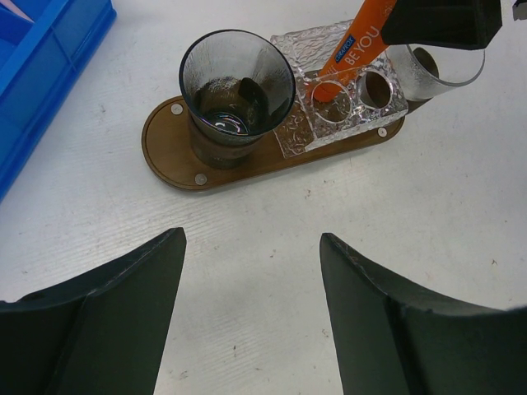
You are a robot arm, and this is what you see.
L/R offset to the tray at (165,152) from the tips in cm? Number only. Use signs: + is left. 9.1
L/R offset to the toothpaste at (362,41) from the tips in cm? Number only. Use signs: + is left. -8.6
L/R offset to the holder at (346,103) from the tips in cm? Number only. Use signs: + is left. -7.6
